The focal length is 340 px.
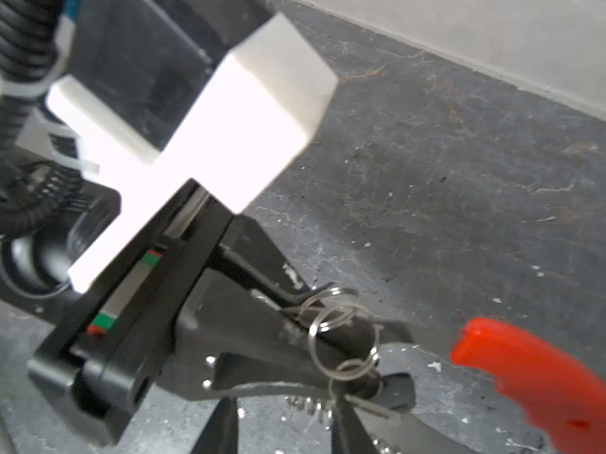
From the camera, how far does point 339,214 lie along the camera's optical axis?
0.423m

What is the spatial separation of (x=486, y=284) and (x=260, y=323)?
323 millimetres

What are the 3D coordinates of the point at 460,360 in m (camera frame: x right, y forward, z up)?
(0.051, 0.114, -0.040)

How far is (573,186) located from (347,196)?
0.828ft

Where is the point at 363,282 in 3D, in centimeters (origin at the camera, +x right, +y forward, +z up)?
(6.6, 38.4, -5.7)

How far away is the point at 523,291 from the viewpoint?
14.10 inches

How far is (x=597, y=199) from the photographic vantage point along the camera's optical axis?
38.7 cm

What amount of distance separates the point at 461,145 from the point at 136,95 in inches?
17.56

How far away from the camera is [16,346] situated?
1.330ft

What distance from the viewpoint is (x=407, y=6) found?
1.670 feet

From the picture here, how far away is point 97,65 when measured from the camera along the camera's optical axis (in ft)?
0.217

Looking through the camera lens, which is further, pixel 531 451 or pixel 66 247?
pixel 531 451

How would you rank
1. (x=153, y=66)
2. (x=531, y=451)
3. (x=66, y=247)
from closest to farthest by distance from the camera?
(x=153, y=66) → (x=66, y=247) → (x=531, y=451)

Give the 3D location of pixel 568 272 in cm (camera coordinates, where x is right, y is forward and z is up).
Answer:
(27.0, 36.0, -4.3)

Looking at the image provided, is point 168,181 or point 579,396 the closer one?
point 168,181

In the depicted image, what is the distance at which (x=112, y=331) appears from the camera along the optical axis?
100 millimetres

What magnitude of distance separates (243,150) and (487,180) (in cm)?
41.9

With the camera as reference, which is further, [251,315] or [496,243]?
[496,243]

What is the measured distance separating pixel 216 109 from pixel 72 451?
1.428 feet

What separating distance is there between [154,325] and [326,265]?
30.2cm

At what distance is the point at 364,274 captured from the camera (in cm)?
38.7

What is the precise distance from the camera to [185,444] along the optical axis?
0.338 metres

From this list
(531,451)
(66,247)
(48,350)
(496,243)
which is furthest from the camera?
(496,243)
